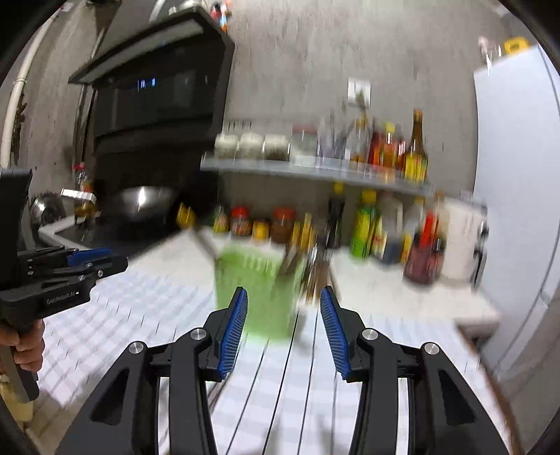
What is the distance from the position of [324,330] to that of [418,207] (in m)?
0.551

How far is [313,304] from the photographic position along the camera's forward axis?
0.467 metres

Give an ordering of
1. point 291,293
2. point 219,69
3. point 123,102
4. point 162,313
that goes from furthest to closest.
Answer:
1. point 123,102
2. point 219,69
3. point 162,313
4. point 291,293

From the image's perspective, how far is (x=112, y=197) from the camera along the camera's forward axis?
2.323 feet

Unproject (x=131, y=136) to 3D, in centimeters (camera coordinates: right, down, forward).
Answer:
(-74.2, -50.4, 77.2)

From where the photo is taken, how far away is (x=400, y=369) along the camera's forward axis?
5.9cm

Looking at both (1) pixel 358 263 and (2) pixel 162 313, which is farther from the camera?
(1) pixel 358 263

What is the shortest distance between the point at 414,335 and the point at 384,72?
875mm

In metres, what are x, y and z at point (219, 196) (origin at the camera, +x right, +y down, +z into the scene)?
(-0.257, -0.174, 0.839)

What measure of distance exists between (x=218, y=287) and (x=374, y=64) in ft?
2.976

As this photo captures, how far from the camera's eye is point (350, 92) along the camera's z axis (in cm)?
62.9

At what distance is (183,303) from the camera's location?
0.412m

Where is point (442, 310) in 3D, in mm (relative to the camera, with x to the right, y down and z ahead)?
(433, 192, 443)

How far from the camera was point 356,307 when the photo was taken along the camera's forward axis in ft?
1.530

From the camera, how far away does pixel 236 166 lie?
25.95 inches

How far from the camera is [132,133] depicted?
767 mm

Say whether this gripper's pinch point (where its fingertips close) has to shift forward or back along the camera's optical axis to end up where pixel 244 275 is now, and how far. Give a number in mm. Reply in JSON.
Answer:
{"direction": "forward", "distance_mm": 183}

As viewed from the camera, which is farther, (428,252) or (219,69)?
(219,69)

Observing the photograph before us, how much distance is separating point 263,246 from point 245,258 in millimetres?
389

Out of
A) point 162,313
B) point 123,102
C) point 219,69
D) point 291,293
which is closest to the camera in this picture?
point 291,293

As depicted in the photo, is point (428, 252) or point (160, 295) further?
point (428, 252)

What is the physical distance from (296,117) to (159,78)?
658mm

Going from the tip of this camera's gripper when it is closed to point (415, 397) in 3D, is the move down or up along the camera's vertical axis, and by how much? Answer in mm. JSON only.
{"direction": "down", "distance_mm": 18}

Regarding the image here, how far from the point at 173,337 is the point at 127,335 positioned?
0.301ft

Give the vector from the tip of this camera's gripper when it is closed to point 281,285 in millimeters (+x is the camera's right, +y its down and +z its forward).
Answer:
(-3, 29, 174)

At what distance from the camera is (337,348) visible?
3.13 inches

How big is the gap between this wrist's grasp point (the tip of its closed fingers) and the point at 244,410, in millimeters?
210
